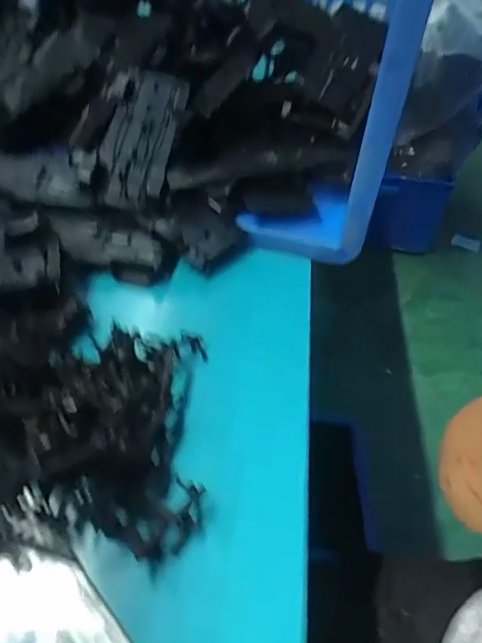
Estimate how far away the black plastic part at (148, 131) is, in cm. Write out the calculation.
Endpoints: (157, 73), (119, 208)
True span ≈ 15.4 cm
Span in pixels = √((157 − 119)² + (208 − 73)²) = 140 px
Focal length ≈ 460 px
Distance = focal length × true span / span in pixels = 460 × 15.4 / 140 = 50.6 cm
